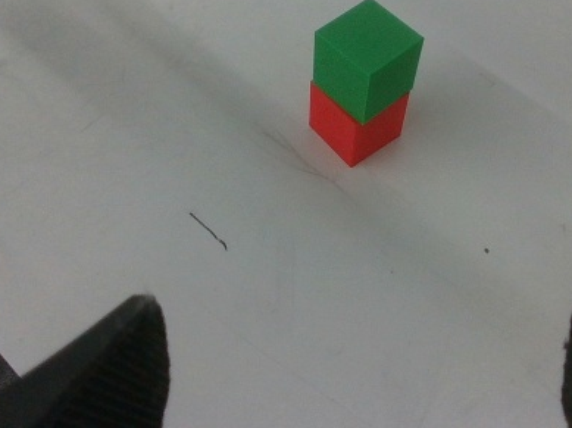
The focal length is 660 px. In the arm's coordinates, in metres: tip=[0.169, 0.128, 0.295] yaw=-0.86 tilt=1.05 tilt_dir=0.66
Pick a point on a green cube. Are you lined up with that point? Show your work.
Green cube: pixel (368, 46)
Where the gripper would land if lowered vertically: below the image
Gap right in the image ≈ 0.028 m
Gap up in the image ≈ 0.269 m
Image right, in the arm's axes = (cos(yaw), sin(yaw)) = (cos(-0.86), sin(-0.86)) = (0.652, -0.758)
Image up, in the arm's axes = (-sin(yaw), cos(yaw)) = (0.758, 0.652)
Move = gap right · image right + gap up · image up = 0.028 · (0.652, -0.758) + 0.269 · (0.758, 0.652) = (0.222, 0.154) m
New position = tip + move = (0.169, 0.128) + (0.222, 0.154) = (0.391, 0.282) m
Distance to move = √(0.222² + 0.154²) = 0.270 m
Lined up (within 0.02 m)? 0.270 ≥ 0.02, so no
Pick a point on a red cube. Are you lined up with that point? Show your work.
Red cube: pixel (355, 140)
Where the gripper would land if lowered vertically: below the image
Gap right in the image ≈ 0.027 m
Gap up in the image ≈ 0.258 m
Image right, in the arm's axes = (cos(yaw), sin(yaw)) = (cos(-0.86), sin(-0.86)) = (0.652, -0.758)
Image up, in the arm's axes = (-sin(yaw), cos(yaw)) = (0.758, 0.652)
Move = gap right · image right + gap up · image up = 0.027 · (0.652, -0.758) + 0.258 · (0.758, 0.652) = (0.213, 0.148) m
New position = tip + move = (0.169, 0.128) + (0.213, 0.148) = (0.382, 0.276) m
Distance to move = √(0.213² + 0.148²) = 0.259 m
Lined up (within 0.02 m)? 0.259 ≥ 0.02, so no
